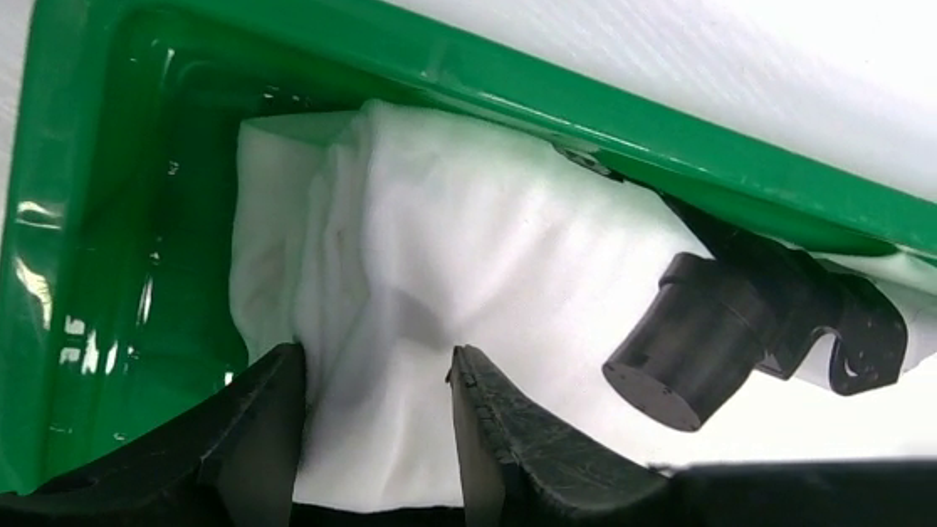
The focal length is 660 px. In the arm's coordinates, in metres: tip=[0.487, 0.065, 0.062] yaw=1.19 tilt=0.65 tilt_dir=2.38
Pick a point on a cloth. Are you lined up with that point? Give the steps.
Cloth: at (405, 234)
Spot straight below the gripper: (378, 356)
Error right in the image ≈ 0.005 m
Error up in the image ≈ 0.028 m
Image right, in the arm's axes = (cos(yaw), sin(yaw)) = (cos(1.19), sin(1.19)) = (0.372, 0.928)
Image up, in the arm's axes = (-sin(yaw), cos(yaw)) = (-0.928, 0.372)
Move = error right · image right + error up · image up = 0.005 · (0.372, 0.928) + 0.028 · (-0.928, 0.372) = (-0.024, 0.015) m
New position = tip + move = (0.487, 0.065) + (-0.024, 0.015) = (0.463, 0.080) m
Length of the move = √((-0.024)² + 0.015²) = 0.028 m
Lined up (within 0.02 m)? 0.028 ≥ 0.02, so no
